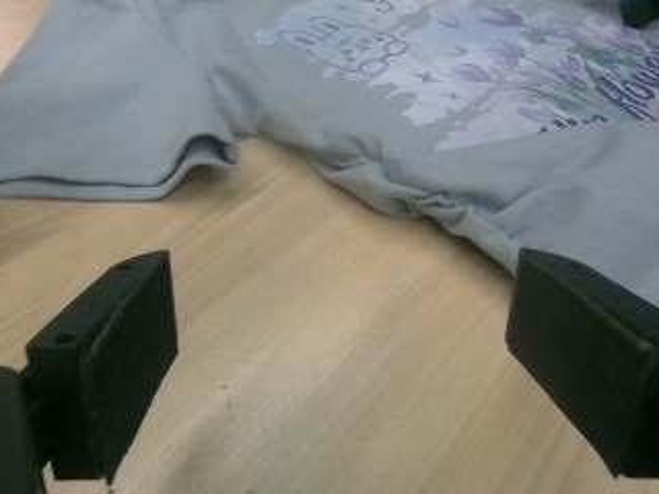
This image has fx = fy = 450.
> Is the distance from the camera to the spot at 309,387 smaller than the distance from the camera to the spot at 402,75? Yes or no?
yes
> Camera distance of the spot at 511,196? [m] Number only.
0.167
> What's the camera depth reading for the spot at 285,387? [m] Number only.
0.132
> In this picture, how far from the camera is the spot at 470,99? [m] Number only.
0.249
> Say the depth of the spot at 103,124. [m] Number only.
0.200
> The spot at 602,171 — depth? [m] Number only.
0.171
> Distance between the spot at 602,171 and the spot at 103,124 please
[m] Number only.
0.210
